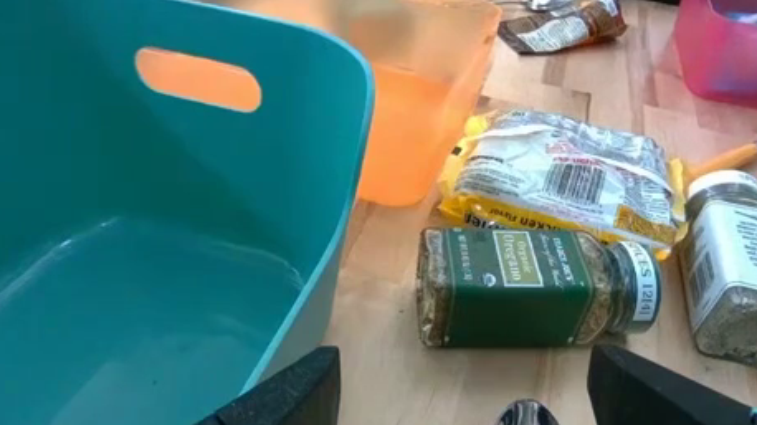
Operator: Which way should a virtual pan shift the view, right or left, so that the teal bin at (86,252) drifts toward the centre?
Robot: left
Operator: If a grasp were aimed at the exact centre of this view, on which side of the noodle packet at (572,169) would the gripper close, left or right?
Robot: left
